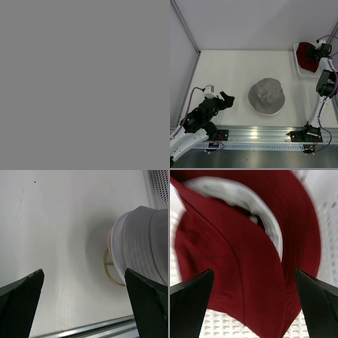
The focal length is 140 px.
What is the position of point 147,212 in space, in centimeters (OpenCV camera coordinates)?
(13.6, -9.0, 29.2)

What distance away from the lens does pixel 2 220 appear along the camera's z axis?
0.286 metres

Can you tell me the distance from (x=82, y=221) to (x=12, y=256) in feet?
0.669

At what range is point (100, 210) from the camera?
0.435 metres

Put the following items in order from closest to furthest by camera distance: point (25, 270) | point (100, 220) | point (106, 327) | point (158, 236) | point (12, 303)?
point (12, 303) → point (158, 236) → point (25, 270) → point (106, 327) → point (100, 220)

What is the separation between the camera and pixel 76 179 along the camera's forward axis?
1.352ft

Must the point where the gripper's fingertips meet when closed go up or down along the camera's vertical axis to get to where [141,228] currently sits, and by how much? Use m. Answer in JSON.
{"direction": "up", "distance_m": 0.069}

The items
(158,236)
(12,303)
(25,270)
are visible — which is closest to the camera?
(12,303)

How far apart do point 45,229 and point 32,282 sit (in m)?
0.233

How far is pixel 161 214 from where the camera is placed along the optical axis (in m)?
0.260

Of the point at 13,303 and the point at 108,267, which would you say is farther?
the point at 108,267

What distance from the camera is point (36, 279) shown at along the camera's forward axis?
0.127 m

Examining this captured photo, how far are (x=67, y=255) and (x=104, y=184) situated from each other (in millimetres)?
300

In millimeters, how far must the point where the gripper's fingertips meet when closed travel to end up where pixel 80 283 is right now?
205

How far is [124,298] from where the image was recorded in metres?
0.409

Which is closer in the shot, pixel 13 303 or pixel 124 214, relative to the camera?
pixel 13 303

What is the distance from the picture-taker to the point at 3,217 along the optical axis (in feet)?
0.947

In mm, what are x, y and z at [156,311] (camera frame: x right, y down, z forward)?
(45, 35, 83)

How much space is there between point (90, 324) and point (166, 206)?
1.831 feet

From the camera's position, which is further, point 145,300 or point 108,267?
point 108,267

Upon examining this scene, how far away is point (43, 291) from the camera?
29.7cm

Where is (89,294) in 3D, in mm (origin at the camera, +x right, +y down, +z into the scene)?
(14, 105, 352)

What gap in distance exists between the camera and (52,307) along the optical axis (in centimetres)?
30.0

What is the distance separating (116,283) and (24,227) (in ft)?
0.940

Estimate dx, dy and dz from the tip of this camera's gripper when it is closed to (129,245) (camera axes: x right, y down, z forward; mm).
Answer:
(87, -35, 113)

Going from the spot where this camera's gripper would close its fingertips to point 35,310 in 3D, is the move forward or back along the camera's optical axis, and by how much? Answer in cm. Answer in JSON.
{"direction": "back", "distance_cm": 2.6}

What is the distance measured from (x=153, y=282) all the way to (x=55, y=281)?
0.811 ft
